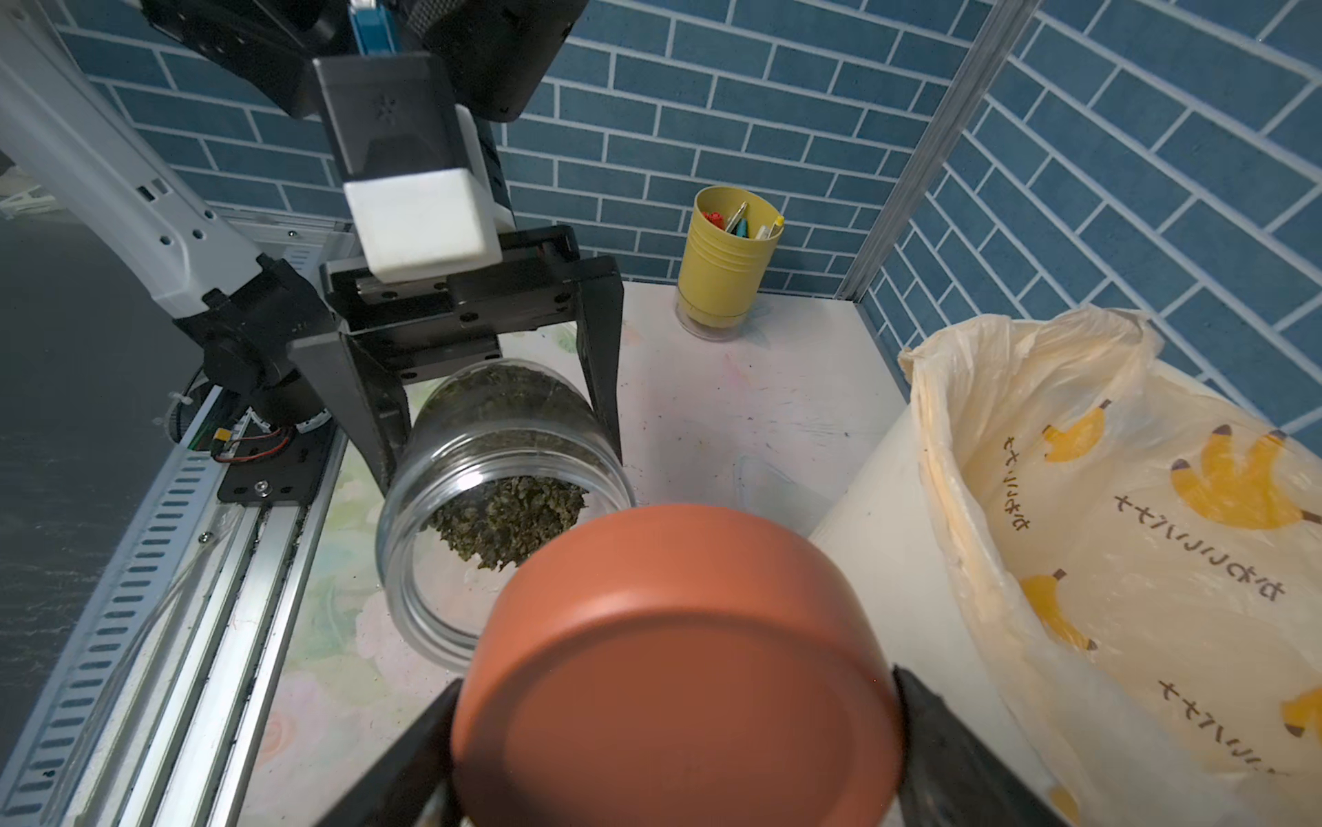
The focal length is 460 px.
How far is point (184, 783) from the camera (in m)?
0.311
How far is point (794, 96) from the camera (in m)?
0.602
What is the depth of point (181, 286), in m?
0.331
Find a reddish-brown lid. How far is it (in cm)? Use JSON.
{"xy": [677, 684], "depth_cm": 7.1}
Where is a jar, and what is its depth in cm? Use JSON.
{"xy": [507, 420], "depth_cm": 16.8}
